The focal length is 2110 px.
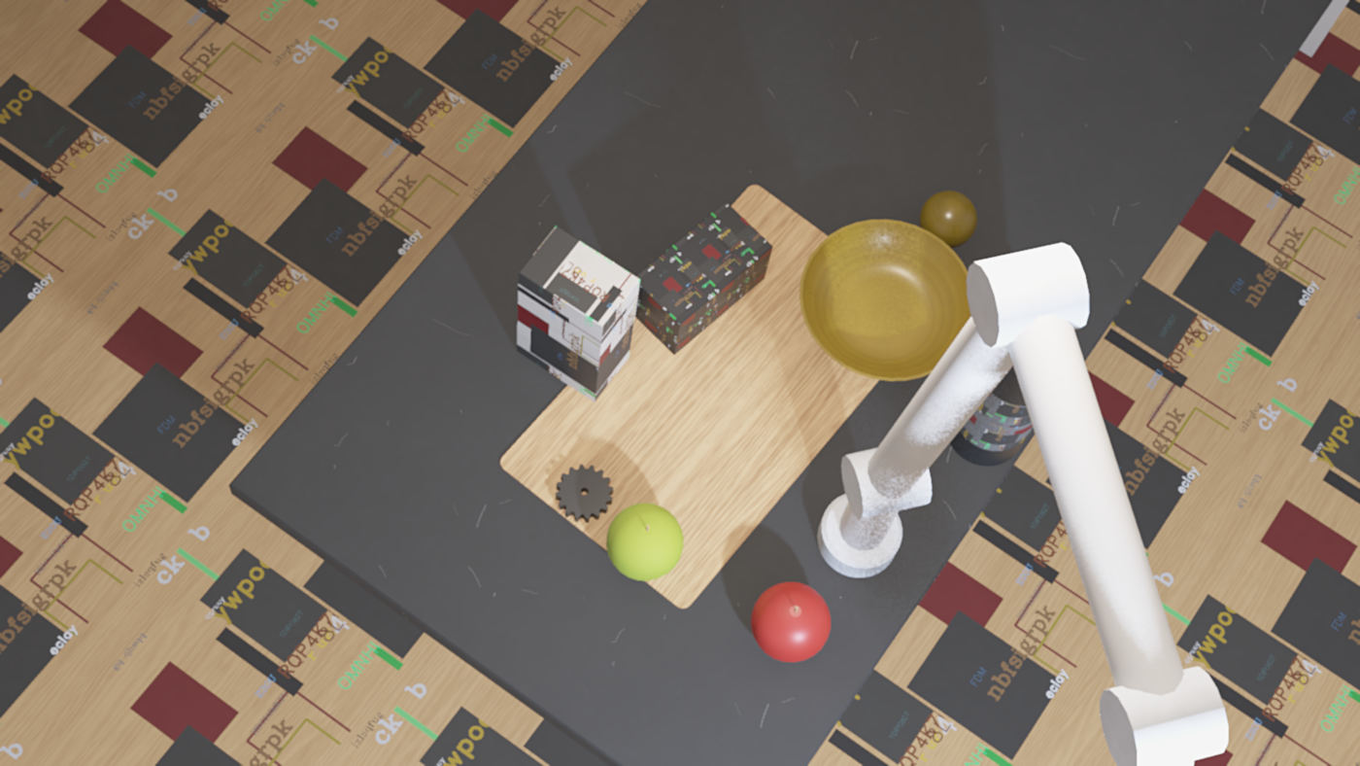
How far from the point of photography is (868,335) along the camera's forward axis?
205.1 centimetres

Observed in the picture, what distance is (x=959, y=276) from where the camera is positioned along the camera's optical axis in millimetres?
2055

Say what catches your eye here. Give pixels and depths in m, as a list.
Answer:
- ball (949, 218): 2.055 m

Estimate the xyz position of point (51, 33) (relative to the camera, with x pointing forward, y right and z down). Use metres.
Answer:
(2.830, -0.844, -0.468)

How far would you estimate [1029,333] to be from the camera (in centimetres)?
136.0

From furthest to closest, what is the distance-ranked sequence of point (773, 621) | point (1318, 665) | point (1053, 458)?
1. point (1318, 665)
2. point (773, 621)
3. point (1053, 458)

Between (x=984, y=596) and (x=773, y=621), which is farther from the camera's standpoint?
(x=984, y=596)

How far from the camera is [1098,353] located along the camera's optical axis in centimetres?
276.7

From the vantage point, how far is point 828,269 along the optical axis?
2061 mm

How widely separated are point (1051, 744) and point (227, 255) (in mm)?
1207

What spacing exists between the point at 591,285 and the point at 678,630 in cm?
32.7

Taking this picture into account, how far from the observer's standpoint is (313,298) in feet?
8.884

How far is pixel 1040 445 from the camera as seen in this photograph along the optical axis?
137.0 centimetres

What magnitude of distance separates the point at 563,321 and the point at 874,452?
30.8 centimetres

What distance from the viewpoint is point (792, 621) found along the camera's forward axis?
186.9 cm

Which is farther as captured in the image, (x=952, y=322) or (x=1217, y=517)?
(x=1217, y=517)

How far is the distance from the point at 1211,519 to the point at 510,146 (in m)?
1.036

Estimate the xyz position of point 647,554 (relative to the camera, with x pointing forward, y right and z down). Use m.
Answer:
(1.886, -0.029, 0.153)
